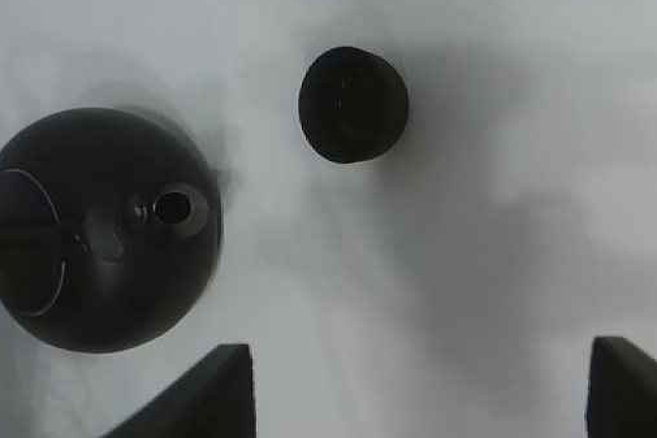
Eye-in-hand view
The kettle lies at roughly 29.3cm from the camera.
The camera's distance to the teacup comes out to 29.5cm.
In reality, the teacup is 4.9cm wide.
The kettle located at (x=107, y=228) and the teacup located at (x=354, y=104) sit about 12.4cm from each other.
